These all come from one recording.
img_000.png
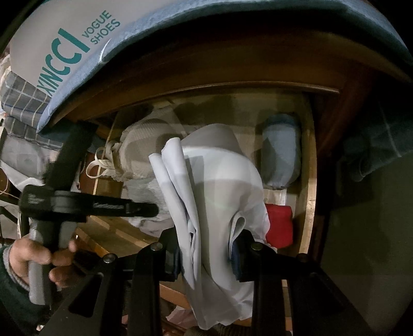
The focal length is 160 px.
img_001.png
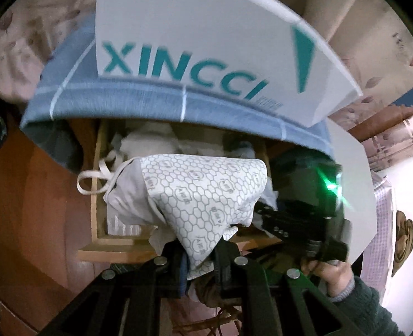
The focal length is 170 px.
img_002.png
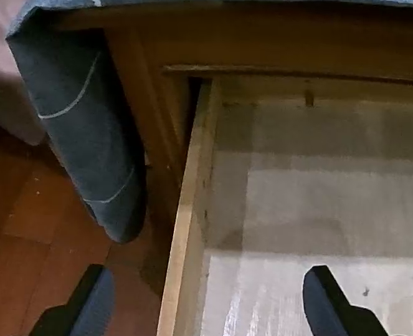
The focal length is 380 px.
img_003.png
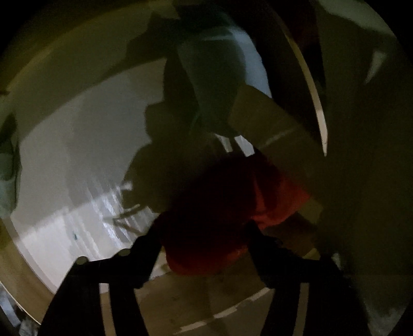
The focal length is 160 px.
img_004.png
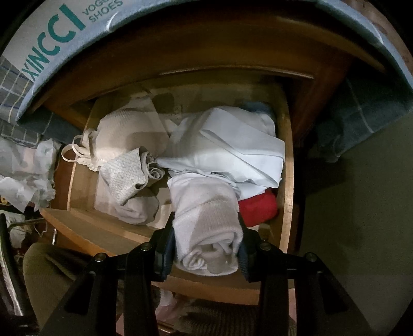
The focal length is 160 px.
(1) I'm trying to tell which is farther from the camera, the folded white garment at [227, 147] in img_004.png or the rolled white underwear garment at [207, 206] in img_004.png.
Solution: folded white garment
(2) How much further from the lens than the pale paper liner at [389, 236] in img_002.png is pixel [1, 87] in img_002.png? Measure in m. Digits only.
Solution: 0.255
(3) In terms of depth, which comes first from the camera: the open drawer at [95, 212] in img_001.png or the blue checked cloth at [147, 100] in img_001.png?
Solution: blue checked cloth
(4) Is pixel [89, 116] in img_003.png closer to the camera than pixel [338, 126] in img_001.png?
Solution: Yes
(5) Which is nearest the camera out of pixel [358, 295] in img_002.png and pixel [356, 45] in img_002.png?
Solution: pixel [356, 45] in img_002.png
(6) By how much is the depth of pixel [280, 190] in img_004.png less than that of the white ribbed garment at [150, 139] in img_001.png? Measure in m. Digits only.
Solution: 0.111
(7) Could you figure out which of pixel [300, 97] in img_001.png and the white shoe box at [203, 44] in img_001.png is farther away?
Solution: pixel [300, 97] in img_001.png
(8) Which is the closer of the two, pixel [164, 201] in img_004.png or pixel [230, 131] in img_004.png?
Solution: pixel [230, 131] in img_004.png
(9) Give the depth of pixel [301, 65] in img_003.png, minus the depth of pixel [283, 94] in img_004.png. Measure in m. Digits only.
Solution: -0.110
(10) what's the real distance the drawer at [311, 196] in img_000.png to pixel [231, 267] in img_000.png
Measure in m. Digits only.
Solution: 0.109
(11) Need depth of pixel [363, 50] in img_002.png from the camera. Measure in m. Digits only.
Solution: 0.194
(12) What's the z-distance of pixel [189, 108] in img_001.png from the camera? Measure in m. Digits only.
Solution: 0.138
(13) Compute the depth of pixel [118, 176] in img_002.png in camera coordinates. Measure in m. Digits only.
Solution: 0.317
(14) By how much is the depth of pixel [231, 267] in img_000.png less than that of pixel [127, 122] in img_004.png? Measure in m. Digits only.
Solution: 0.130
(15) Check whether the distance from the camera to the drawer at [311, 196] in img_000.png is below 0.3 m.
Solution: Yes
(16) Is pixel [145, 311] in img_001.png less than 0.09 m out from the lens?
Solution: Yes
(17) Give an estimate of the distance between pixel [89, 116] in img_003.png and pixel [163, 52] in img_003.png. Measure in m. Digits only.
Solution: 0.082
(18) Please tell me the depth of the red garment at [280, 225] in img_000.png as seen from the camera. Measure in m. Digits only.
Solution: 0.164
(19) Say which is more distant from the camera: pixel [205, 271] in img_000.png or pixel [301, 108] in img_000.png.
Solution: pixel [301, 108] in img_000.png
